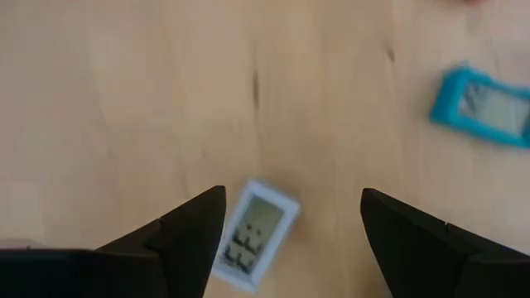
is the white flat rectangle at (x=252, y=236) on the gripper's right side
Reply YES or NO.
NO
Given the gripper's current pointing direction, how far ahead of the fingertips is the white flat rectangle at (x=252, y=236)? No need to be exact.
4 cm.
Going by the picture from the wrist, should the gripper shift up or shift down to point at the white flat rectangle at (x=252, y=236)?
Down, as the camera sees it.
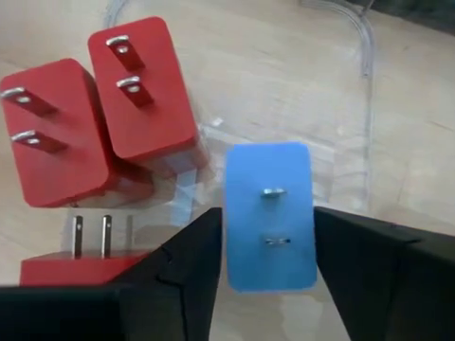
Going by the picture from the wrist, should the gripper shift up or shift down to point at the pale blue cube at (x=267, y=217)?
Up, as the camera sees it.
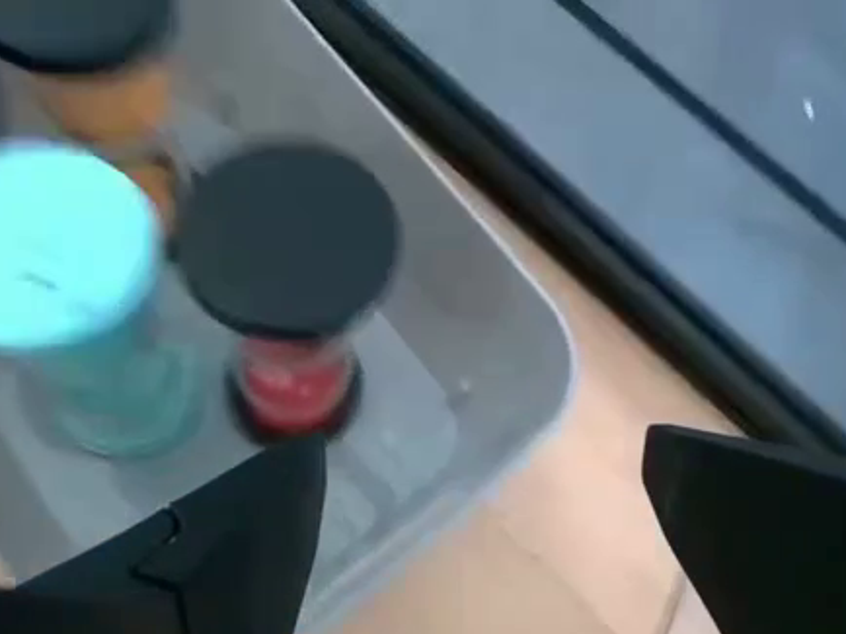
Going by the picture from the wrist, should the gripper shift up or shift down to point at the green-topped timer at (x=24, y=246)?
Up, as the camera sees it.
